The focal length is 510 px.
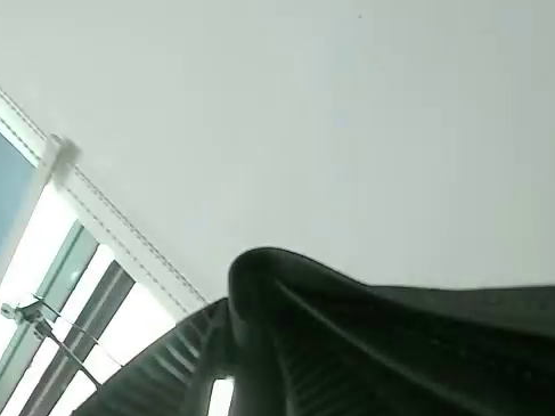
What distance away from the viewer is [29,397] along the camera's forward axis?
100.9cm

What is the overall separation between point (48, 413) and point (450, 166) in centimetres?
90.4

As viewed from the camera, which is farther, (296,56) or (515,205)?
(296,56)

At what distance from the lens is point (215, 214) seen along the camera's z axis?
0.618 metres

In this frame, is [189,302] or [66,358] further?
[66,358]

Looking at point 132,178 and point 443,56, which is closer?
point 443,56

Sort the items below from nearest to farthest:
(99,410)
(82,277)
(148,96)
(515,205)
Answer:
(99,410) → (515,205) → (148,96) → (82,277)

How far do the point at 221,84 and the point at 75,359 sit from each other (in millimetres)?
590

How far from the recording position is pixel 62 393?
973 millimetres

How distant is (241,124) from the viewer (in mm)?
588

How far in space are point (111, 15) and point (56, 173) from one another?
0.722 ft

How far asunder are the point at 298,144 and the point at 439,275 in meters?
0.201

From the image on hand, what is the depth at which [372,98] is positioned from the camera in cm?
52.4

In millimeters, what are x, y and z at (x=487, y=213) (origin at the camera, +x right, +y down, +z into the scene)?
(199, 6, 492)

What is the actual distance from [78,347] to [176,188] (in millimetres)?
449

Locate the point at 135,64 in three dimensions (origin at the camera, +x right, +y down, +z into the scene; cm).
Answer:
(-17.5, -17.6, 63.5)

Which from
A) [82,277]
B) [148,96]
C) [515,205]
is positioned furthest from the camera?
[82,277]

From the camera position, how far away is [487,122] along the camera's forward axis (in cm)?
48.2

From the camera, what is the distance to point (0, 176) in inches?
40.57

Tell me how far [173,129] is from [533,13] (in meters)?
0.396

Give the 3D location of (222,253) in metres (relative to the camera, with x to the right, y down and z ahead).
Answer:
(-0.066, 0.055, 0.622)

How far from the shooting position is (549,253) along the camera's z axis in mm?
474

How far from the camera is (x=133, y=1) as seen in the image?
62.4 cm
